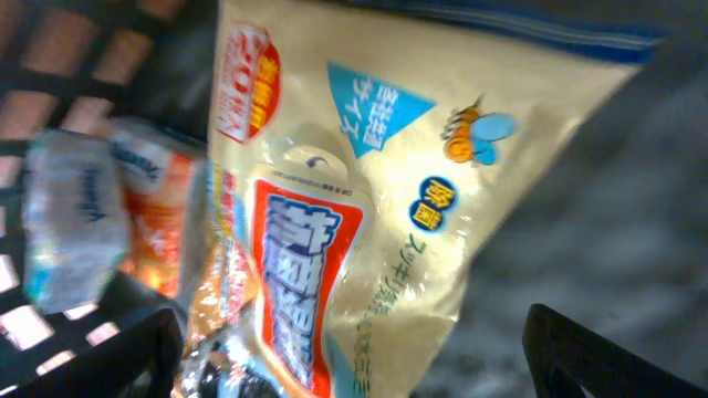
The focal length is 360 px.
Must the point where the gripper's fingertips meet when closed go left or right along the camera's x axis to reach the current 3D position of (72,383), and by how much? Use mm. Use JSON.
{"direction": "left", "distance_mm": 48}

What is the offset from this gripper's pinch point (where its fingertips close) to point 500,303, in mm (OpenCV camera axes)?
(63, 11, 58)

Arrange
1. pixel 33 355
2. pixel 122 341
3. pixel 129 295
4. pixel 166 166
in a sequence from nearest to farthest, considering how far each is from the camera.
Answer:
pixel 122 341 < pixel 166 166 < pixel 33 355 < pixel 129 295

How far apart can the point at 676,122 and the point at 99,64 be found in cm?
21.1

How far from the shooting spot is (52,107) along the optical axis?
5.53 inches

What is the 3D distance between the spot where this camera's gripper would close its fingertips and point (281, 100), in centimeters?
7.2

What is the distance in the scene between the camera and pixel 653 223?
13.0 cm

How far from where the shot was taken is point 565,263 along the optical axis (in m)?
0.14

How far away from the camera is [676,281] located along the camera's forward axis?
0.13m

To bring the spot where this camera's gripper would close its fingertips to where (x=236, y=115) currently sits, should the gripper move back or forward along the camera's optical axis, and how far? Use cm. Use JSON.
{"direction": "forward", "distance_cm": 2.7}

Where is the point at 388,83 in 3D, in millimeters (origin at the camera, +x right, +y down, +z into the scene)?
(9, -33, 101)

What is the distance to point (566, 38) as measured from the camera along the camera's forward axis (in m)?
0.12

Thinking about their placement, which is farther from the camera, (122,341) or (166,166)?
(166,166)

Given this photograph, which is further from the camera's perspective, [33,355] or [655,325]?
[33,355]

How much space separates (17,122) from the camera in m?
0.14

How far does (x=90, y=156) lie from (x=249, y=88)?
0.08 m

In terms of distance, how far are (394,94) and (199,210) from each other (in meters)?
0.10

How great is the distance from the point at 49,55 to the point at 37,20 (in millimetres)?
15

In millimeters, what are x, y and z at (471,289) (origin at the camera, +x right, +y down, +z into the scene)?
(50, 39, 155)

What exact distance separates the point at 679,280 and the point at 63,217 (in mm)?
226

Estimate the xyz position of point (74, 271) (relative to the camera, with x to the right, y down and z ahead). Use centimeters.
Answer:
(-10.8, 2.8, 13.6)

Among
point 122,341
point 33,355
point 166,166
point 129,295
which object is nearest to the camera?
point 122,341

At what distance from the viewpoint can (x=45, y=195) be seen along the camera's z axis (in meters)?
0.13

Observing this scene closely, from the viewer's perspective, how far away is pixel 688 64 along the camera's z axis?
0.380ft

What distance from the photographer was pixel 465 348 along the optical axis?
16.3 centimetres

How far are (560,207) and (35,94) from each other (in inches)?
7.92

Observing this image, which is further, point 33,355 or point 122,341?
point 33,355
